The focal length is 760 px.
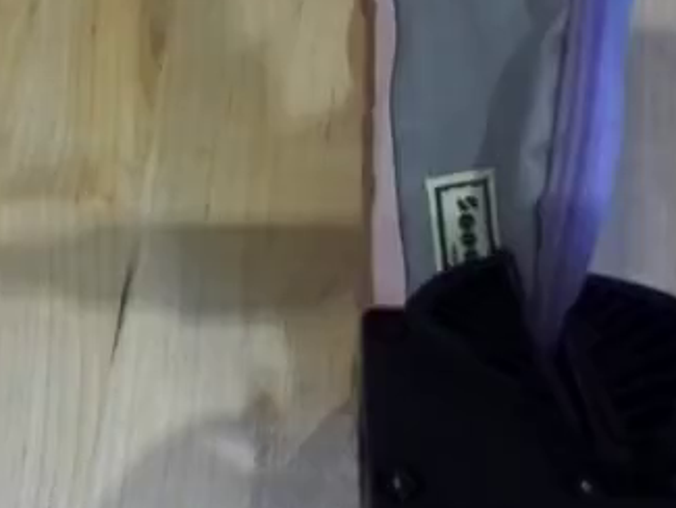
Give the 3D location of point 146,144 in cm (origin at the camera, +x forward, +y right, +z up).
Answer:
(26.3, -6.6, 3.8)

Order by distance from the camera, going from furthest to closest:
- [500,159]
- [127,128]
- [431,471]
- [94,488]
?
[127,128]
[94,488]
[500,159]
[431,471]

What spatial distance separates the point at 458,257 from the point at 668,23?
0.161m

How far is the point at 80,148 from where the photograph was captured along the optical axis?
0.855ft

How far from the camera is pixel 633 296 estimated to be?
0.173 m

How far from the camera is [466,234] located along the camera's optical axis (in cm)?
19.7

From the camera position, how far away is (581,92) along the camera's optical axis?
17.7 cm

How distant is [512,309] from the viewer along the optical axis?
0.171m

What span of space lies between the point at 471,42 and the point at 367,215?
82mm

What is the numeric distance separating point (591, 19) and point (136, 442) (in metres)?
0.184

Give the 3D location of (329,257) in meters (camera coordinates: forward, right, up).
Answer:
(0.262, -0.003, -0.001)

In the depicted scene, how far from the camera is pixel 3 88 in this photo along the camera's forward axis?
0.262 meters

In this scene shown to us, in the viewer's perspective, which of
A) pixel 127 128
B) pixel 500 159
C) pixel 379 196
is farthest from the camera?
pixel 127 128

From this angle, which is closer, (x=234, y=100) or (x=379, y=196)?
(x=379, y=196)

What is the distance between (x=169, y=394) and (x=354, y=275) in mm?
73

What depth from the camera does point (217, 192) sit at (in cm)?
26.2

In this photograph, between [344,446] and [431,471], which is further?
[344,446]

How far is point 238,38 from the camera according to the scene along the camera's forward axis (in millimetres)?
273

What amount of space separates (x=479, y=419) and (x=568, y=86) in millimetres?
86

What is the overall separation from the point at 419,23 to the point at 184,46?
0.324 feet

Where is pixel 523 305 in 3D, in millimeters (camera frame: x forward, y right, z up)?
(174, 43, -12)

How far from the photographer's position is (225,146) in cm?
26.5
